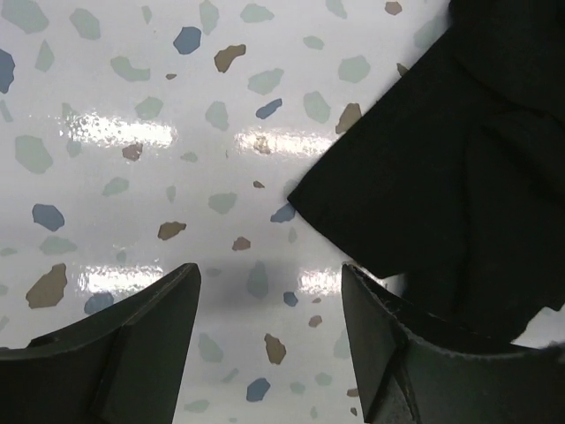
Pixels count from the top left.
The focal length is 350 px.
The picture puts the spot at pixel <166, 214> at a depth of 18.1 centimetres.
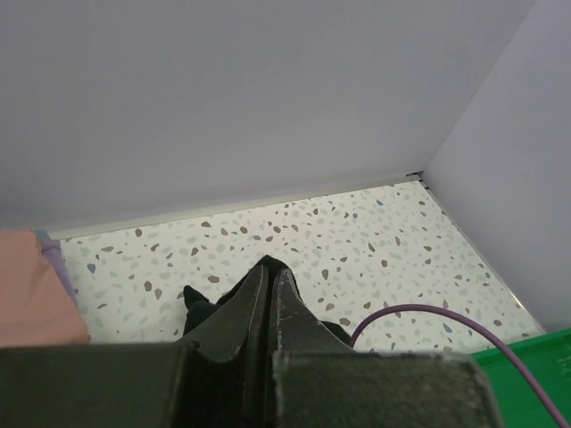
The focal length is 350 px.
The picture puts the spot at pixel <549, 136> at a depth of 69.6 centimetres.
